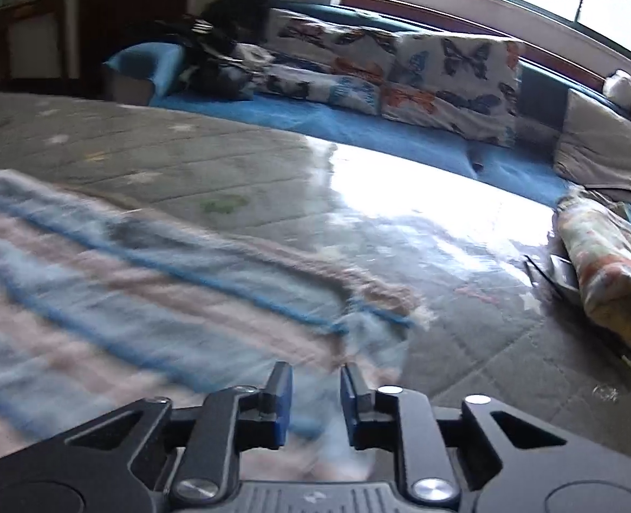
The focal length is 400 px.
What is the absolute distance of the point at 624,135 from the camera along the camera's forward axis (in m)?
1.374

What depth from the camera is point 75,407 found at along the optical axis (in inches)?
6.41

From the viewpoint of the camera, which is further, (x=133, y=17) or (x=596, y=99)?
(x=133, y=17)

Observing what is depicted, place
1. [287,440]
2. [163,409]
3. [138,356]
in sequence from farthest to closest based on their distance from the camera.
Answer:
[138,356]
[287,440]
[163,409]

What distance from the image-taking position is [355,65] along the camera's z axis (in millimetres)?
1577

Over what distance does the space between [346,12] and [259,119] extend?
0.791m

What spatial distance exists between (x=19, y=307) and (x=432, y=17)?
2259 mm

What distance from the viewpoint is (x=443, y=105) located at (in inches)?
60.49

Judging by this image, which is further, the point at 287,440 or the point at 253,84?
the point at 253,84

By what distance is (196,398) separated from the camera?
7.09 inches

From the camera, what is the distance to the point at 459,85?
1.522m

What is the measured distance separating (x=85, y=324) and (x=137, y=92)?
1.300 metres

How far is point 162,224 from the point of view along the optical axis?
0.279 m

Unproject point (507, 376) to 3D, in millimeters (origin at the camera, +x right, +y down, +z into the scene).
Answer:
(118, 73, 219)

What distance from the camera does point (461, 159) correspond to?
52.84 inches

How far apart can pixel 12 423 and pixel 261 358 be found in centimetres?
14.0

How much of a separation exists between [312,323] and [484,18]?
8.170 feet

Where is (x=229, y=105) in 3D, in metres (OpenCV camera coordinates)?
(-0.306, -0.541, 1.351)

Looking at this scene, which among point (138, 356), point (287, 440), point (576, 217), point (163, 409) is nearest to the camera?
point (163, 409)

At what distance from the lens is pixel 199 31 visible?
52.88 inches

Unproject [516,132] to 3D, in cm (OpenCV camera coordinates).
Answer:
(90.7, -56.6, 159.9)

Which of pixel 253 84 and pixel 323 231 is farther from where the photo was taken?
pixel 253 84

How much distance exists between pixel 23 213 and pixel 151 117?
0.220 metres
